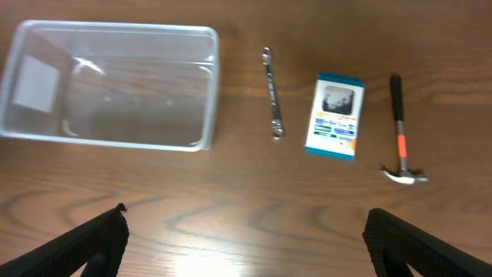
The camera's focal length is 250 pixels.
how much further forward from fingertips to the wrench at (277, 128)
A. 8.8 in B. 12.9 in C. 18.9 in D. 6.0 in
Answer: B
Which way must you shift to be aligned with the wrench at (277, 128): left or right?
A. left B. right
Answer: B
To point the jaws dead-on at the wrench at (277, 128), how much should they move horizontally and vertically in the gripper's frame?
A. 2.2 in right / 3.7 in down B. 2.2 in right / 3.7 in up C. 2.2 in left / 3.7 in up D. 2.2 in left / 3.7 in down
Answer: A
